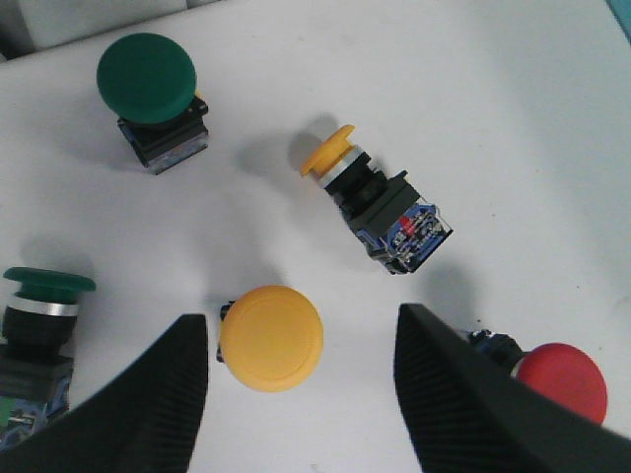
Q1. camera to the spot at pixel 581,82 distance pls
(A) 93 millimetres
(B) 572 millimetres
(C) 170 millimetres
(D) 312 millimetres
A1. (D)

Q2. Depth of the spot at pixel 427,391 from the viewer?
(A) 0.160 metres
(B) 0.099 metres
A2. (B)

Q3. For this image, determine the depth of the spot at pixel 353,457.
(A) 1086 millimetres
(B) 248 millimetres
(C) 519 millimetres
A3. (B)

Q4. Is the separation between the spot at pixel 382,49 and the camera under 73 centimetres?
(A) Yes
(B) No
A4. (A)

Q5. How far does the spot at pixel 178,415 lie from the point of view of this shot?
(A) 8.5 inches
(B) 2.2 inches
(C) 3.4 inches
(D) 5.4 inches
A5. (C)

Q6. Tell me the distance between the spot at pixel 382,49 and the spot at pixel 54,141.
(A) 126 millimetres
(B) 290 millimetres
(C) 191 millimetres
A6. (C)

